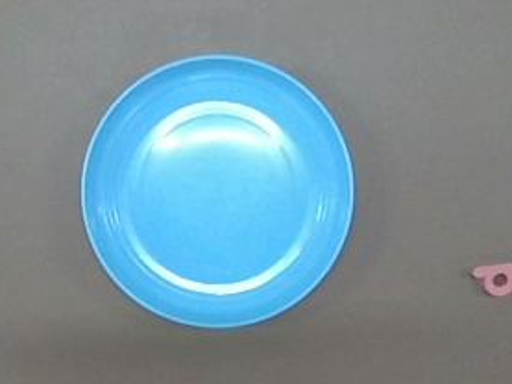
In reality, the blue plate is 19.6 centimeters wide.
